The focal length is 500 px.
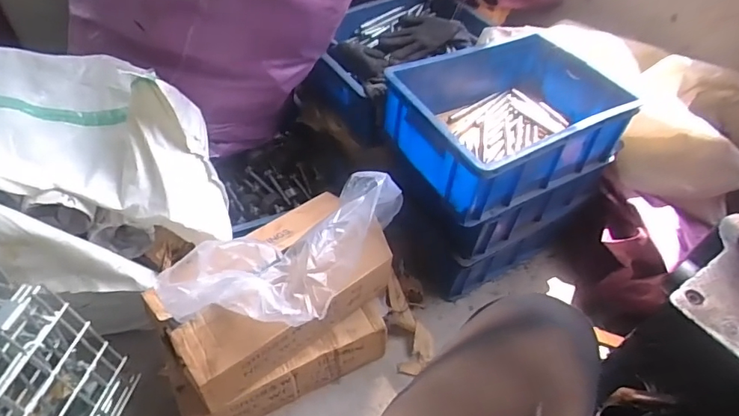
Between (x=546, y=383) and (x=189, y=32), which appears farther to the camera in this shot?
(x=189, y=32)

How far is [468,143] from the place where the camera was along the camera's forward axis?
98.8 centimetres

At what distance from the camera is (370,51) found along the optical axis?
3.617 feet

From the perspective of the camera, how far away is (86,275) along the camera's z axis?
76.9cm

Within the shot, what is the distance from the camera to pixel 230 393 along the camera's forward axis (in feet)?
2.55

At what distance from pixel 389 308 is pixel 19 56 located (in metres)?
0.76

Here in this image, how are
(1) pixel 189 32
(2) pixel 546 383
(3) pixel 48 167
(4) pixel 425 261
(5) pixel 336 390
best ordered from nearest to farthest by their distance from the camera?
(2) pixel 546 383
(3) pixel 48 167
(1) pixel 189 32
(5) pixel 336 390
(4) pixel 425 261

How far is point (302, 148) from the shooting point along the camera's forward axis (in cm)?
120.3

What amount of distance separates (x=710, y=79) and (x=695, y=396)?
2.463 ft

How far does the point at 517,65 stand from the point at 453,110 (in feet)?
0.58

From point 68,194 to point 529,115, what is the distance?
0.87 meters

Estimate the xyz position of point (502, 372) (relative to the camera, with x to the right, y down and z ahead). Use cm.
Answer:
(11.6, 14.5, 43.5)

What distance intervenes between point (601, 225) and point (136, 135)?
0.93 m

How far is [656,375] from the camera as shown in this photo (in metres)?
0.72

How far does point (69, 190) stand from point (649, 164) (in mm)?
1076

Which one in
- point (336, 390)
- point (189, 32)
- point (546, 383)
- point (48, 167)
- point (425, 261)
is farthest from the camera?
point (425, 261)

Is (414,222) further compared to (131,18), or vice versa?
(414,222)

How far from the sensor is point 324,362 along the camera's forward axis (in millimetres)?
885

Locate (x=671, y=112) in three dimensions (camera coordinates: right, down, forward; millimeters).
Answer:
(599, -189, 984)

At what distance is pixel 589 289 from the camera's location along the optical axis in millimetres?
1104

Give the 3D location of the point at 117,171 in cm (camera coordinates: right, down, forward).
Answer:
(-38.2, -5.5, 75.3)

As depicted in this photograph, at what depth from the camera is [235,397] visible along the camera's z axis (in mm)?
791

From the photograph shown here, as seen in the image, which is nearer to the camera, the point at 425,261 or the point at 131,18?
the point at 131,18
